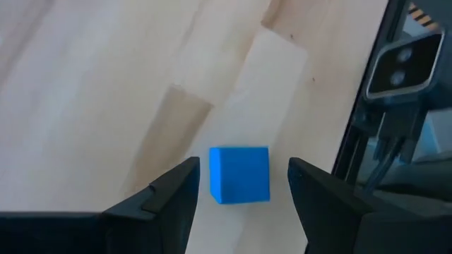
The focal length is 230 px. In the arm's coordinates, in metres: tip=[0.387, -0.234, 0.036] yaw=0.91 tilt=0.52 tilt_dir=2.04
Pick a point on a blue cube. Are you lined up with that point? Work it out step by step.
Blue cube: at (240, 175)
Spot straight below the gripper: (242, 168)
Error right in the image ≈ -0.001 m
Error up in the image ≈ -0.004 m
Image right, in the arm's axes = (cos(yaw), sin(yaw)) = (cos(0.91), sin(0.91)) = (0.614, 0.790)
Image up, in the arm's axes = (-sin(yaw), cos(yaw)) = (-0.790, 0.614)
Move = error right * image right + error up * image up = -0.001 * (0.614, 0.790) + (-0.004) * (-0.790, 0.614) = (0.003, -0.003) m
Goal = tip + move = (0.387, -0.234) + (0.003, -0.003) = (0.390, -0.237) m
Distance to move = sqrt(0.003^2 + (-0.003)^2) = 0.004 m
Lined up (within 0.02 m)? 0.004 < 0.02, so yes
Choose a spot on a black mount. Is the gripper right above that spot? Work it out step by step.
Black mount: at (405, 60)
Spot straight below the gripper: (242, 168)
Error right in the image ≈ 0.107 m
Error up in the image ≈ 0.066 m
Image right, in the arm's axes = (cos(yaw), sin(yaw)) = (cos(0.91), sin(0.91)) = (0.614, 0.790)
Image up, in the arm's axes = (-sin(yaw), cos(yaw)) = (-0.790, 0.614)
Move = error right * image right + error up * image up = 0.107 * (0.614, 0.790) + 0.066 * (-0.790, 0.614) = (0.014, 0.125) m
Goal = tip + move = (0.387, -0.234) + (0.014, 0.125) = (0.401, -0.109) m
Distance to move = sqrt(0.014^2 + 0.125^2) = 0.126 m
Lined up (within 0.02 m)? 0.126 >= 0.02, so no
